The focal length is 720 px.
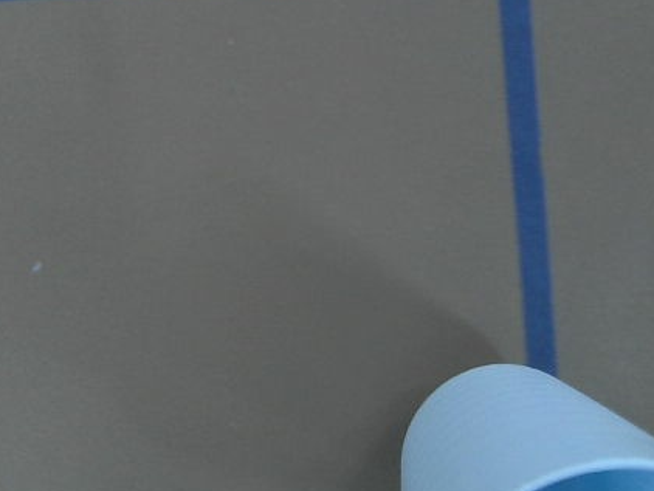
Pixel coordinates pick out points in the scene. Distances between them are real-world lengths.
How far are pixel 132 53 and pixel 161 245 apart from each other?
0.181 feet

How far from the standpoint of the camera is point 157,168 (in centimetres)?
20.8

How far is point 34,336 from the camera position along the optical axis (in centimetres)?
21.1

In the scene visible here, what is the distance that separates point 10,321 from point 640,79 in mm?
203

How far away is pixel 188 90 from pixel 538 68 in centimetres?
10.6

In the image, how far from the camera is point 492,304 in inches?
8.90

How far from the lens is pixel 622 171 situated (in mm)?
225

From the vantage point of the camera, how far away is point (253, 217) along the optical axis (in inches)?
8.41

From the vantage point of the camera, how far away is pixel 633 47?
0.720 ft

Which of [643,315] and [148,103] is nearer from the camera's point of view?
[148,103]

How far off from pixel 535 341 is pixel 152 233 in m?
0.12

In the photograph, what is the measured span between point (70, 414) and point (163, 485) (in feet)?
0.11

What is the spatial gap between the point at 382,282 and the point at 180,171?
0.07 m

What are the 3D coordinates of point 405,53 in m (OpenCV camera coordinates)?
(0.023, -0.058, 0.212)

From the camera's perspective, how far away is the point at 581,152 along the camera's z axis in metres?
0.22

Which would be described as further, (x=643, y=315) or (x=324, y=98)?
(x=643, y=315)

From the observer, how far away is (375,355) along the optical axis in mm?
224

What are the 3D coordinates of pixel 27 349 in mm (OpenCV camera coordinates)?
(-85, 29, 212)

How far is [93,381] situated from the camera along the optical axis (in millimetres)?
215

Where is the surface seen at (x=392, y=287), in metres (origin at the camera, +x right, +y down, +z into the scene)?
(0.020, 0.013, 0.221)
